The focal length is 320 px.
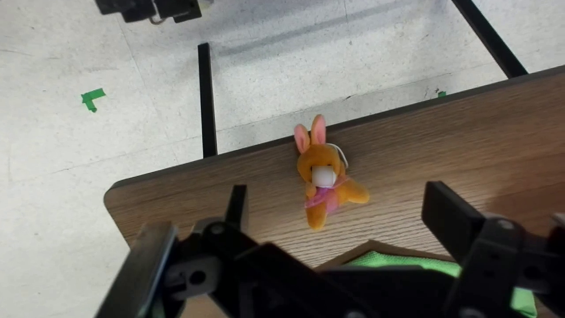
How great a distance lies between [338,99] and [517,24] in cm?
55.3

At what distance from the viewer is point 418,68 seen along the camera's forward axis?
1004 mm

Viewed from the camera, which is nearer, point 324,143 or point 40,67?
point 324,143

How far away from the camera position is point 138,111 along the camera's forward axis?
1.061 metres

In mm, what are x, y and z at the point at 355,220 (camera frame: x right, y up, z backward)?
(74, -61, -327)

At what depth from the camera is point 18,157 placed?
1.128m

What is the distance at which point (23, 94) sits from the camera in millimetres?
1034

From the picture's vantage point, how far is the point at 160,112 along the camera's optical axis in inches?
41.80

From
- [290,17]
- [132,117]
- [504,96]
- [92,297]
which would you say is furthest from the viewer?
[92,297]

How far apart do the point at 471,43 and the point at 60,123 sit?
132.7 centimetres

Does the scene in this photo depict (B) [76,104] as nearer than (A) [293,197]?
No

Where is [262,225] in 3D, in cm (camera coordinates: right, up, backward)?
(-2.0, -6.7, -33.1)

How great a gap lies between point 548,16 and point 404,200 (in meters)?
1.012

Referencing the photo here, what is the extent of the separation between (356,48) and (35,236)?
1.381 meters

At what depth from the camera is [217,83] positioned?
40.25 inches

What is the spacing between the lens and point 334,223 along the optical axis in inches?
12.96

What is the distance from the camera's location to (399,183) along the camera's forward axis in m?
0.312

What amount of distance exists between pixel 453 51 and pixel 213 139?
30.11 inches

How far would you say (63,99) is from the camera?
104.1cm

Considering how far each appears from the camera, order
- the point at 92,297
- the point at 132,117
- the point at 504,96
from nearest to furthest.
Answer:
1. the point at 504,96
2. the point at 132,117
3. the point at 92,297

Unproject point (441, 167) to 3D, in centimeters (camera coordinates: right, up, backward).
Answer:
(15.0, -0.7, -30.5)

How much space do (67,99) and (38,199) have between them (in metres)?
0.430
